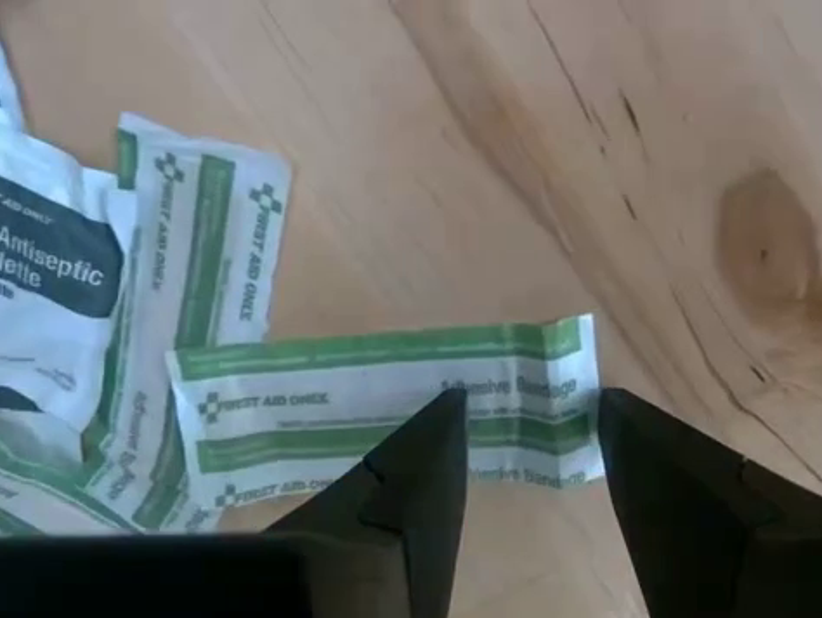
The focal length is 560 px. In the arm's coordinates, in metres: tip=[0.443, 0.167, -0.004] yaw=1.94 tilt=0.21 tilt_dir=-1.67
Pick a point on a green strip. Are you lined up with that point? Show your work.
Green strip: at (550, 341)
Going straight down, the gripper lands at: (542, 408)
Error right in the picture ~ 0.001 m
Error up in the picture ~ 0.014 m
Picture right, in the arm's axes = (cos(yaw), sin(yaw)) = (cos(1.94), sin(1.94)) = (-0.361, 0.933)
Picture up, in the arm's axes = (-sin(yaw), cos(yaw)) = (-0.933, -0.361)
Move = error right * picture right + error up * picture up = 0.001 * (-0.361, 0.933) + 0.014 * (-0.933, -0.361) = (-0.013, -0.004) m
Goal = tip + move = (0.443, 0.167) + (-0.013, -0.004) = (0.430, 0.163) m
Length of the move = sqrt((-0.013)**2 + (-0.004)**2) = 0.014 m
Lined up (within 0.02 m)? 0.014 < 0.02, so yes
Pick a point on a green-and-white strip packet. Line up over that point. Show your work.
Green-and-white strip packet: at (292, 405)
Going straight down, the gripper lands at: (542, 408)
Error right in the picture ~ -0.051 m
Error up in the picture ~ -0.002 m
Picture right, in the arm's axes = (cos(yaw), sin(yaw)) = (cos(1.94), sin(1.94)) = (-0.361, 0.933)
Picture up, in the arm's axes = (-sin(yaw), cos(yaw)) = (-0.933, -0.361)
Move = error right * picture right + error up * picture up = -0.051 * (-0.361, 0.933) + (-0.002) * (-0.933, -0.361) = (0.020, -0.047) m
Goal = tip + move = (0.443, 0.167) + (0.020, -0.047) = (0.463, 0.120) m
Length of the move = sqrt(0.020**2 + (-0.047)**2) = 0.051 m
Lined up before moving (within 0.02 m)? 0.051 >= 0.02, so no
